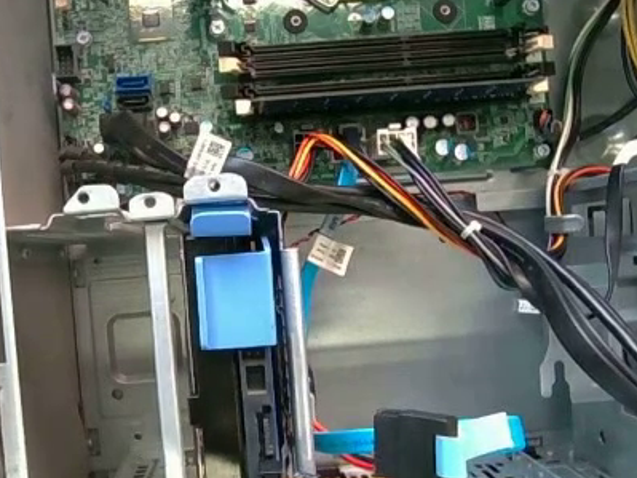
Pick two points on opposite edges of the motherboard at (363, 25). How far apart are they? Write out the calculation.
True size ~ 24.3 cm
Edges: (53, 25), (543, 25)
Size in pixels = 543 - 53 = 490 px
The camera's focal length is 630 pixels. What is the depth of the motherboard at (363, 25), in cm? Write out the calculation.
Distance from the camera = focal length * true size / size in pixels = 630 * 24.3 / 490 = 31.2 cm
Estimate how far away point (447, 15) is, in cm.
31.3
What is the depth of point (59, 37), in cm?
30.9
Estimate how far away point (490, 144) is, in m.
0.316
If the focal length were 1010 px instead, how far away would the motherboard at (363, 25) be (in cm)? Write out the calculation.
Distance from the camera = focal length * true size / size in pixels = 1010 * 24.3 / 490 = 50.1 cm
